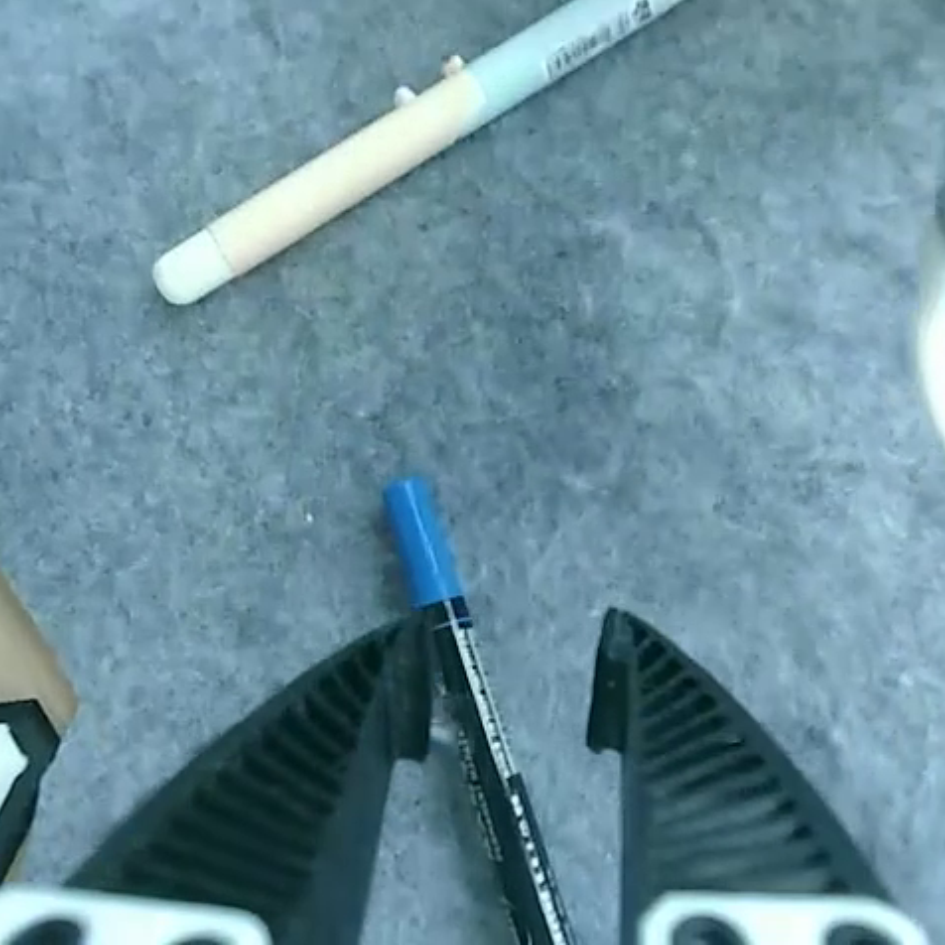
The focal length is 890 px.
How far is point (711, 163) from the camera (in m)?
0.196
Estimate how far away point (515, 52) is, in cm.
19.1
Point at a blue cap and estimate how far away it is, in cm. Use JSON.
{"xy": [423, 542], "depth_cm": 17.4}
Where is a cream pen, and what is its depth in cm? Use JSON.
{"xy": [415, 135], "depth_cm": 18.9}
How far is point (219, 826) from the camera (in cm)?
8.7
